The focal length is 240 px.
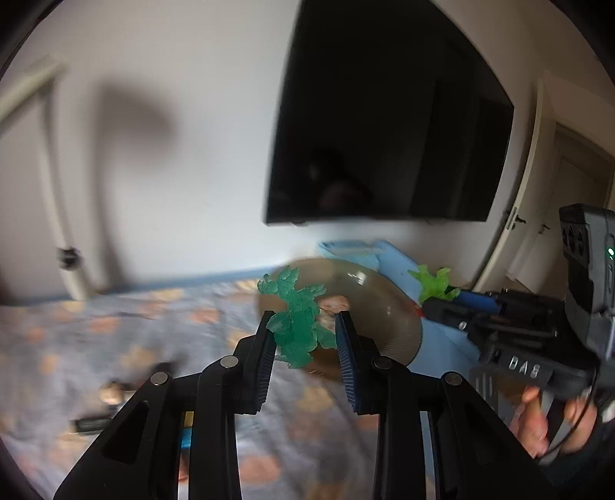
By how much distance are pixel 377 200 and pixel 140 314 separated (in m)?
0.473

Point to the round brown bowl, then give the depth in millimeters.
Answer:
[388, 308], 396 millimeters

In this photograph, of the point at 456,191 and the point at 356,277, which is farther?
the point at 456,191

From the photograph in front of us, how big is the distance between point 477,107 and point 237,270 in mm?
751

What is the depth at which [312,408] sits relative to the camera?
0.887ft

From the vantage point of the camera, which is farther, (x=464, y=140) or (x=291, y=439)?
(x=464, y=140)

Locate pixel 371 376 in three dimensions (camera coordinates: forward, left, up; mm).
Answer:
(74, -24, -43)

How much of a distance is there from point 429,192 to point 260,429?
561 millimetres

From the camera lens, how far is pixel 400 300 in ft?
1.303

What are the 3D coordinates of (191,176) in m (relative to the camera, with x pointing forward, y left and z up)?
(0.345, 0.188, 0.135)

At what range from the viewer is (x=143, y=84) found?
0.219 meters

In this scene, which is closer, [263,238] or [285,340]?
[285,340]

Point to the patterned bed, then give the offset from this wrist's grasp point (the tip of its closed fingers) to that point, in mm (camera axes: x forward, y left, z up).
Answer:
(135,319), offset (182, 284, -70)

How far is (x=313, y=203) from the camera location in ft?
1.186

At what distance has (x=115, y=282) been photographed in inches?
14.25

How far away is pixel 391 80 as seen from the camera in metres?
0.283

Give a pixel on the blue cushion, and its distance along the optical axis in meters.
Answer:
[400, 265], 0.530 meters

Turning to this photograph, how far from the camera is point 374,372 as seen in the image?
0.245 feet

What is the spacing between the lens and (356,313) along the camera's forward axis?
427 millimetres

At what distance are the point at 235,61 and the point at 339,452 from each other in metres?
0.572
